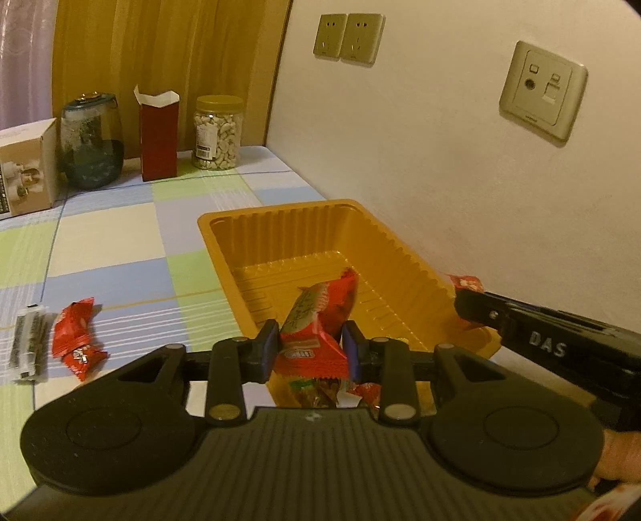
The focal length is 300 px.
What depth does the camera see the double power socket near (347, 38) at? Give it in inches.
15.8in

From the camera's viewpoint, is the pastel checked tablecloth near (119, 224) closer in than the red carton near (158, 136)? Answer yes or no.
Yes

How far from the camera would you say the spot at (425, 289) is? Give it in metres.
0.308m

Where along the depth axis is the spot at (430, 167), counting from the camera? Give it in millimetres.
348mm

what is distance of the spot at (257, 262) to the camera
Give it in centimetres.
36.0cm

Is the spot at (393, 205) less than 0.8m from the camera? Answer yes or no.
Yes

